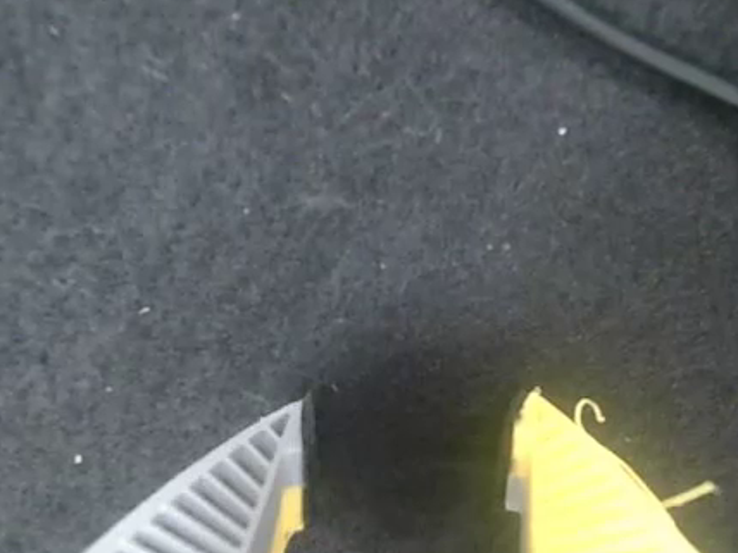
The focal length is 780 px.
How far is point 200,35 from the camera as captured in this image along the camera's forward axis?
0.344 ft

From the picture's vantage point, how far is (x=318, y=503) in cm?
12.7

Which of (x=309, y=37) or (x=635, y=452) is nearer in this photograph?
(x=309, y=37)

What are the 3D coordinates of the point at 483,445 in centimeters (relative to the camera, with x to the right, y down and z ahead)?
(1.8, 2.7, 12.4)

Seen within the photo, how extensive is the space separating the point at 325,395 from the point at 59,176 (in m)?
0.049

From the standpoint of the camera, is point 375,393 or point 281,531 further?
point 375,393

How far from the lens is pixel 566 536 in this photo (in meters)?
0.091

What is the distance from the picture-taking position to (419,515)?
0.418 ft

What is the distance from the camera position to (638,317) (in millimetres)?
118

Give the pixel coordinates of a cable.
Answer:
[602, 24]

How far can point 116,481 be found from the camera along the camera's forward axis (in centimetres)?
12.4

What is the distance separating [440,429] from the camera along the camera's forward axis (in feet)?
0.403

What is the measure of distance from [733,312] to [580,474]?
3.9 cm

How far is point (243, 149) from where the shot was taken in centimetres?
10.9

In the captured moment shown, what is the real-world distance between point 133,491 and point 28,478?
0.016 meters

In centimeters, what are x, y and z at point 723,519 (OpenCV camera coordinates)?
(6.0, 4.1, 13.0)
